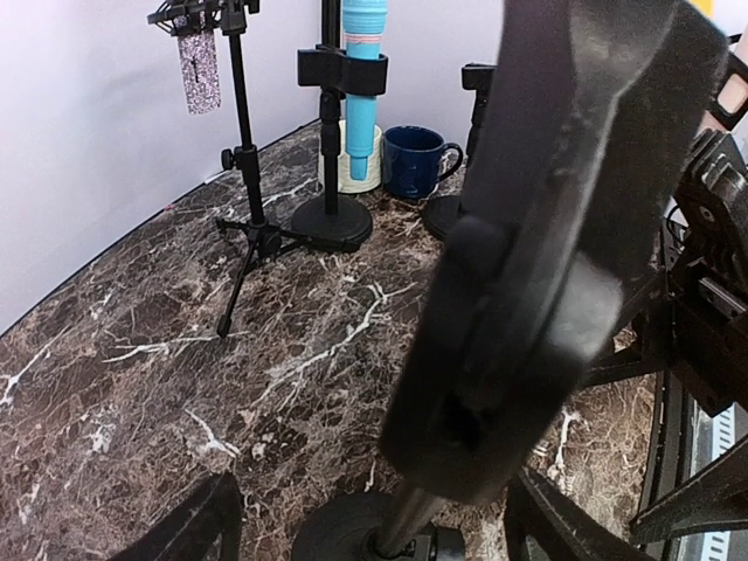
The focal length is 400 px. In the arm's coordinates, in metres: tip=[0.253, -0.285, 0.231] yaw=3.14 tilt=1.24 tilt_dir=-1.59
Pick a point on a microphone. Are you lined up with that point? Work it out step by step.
Microphone: at (365, 16)
Going straight down, the gripper lands at: (373, 494)
Offset right in the picture: about -0.002 m
Offset up in the picture: about 0.372 m
Picture right, in the arm's axes = (cos(yaw), sin(yaw)) = (cos(3.14), sin(3.14)) = (-1.000, 0.002)
Picture up, in the arm's axes = (-sin(yaw), cos(yaw)) = (-0.002, -1.000)
Move = offset right * picture right + offset up * picture up = -0.002 * (-1.000, 0.002) + 0.372 * (-0.002, -1.000) = (0.001, -0.372) m
New position = tip + move = (0.253, -0.285) + (0.001, -0.372) = (0.254, -0.657) m
Distance to move = sqrt(0.001^2 + (-0.372)^2) = 0.372 m
Lined up (within 0.02 m)? 0.372 >= 0.02, so no
